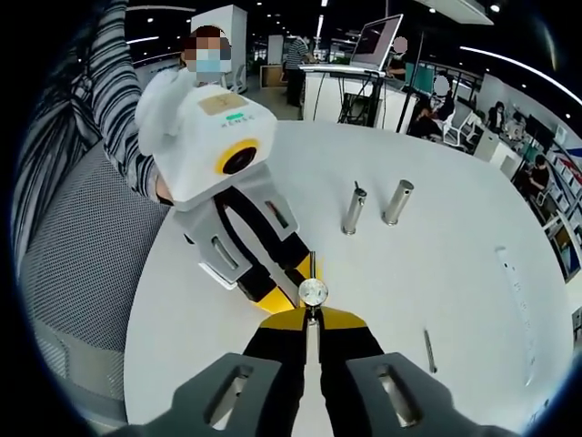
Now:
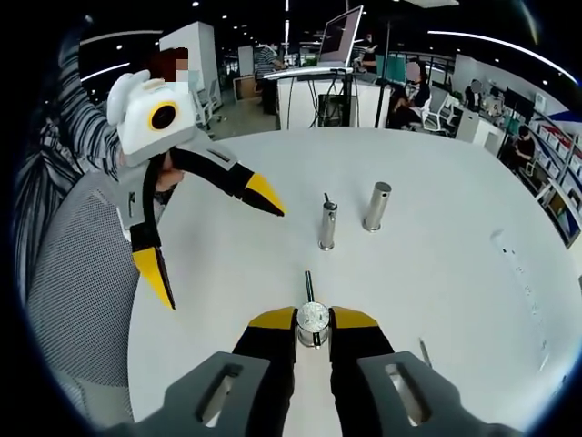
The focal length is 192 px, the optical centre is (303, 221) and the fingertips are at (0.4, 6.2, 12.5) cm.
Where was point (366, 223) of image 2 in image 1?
[386, 216]
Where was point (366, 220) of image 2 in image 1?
[385, 214]
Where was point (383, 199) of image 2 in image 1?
[405, 196]
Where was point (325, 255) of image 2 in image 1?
[346, 239]
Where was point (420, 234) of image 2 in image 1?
[432, 235]
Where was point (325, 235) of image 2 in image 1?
[349, 219]
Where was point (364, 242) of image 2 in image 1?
[382, 233]
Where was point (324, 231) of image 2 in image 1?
[349, 216]
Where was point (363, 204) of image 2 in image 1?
[383, 199]
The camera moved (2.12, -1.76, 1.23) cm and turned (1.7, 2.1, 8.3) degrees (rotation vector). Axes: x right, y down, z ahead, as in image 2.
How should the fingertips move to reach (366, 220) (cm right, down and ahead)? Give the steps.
In image 1: (385, 214)
Lens distortion: too large to triangulate
Depth ≈ 23.7 cm
Right of the camera ≈ 8.0 cm
Down from the camera ≈ -0.1 cm
Offset = (right, down, depth) - fingertips = (8.0, -0.1, 23.7) - (0.4, 6.2, 12.5) = (7.6, -6.3, 11.2) cm
Would the fingertips close on that exact spot? no
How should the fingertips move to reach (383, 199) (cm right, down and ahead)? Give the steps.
In image 1: (405, 196)
Lens distortion: too large to triangulate
Depth ≈ 19.9 cm
Right of the camera ≈ 8.9 cm
Down from the camera ≈ -2.5 cm
Offset = (right, down, depth) - fingertips = (8.9, -2.5, 19.9) - (0.4, 6.2, 12.5) = (8.5, -8.7, 7.4) cm
Would the fingertips close on that exact spot? no
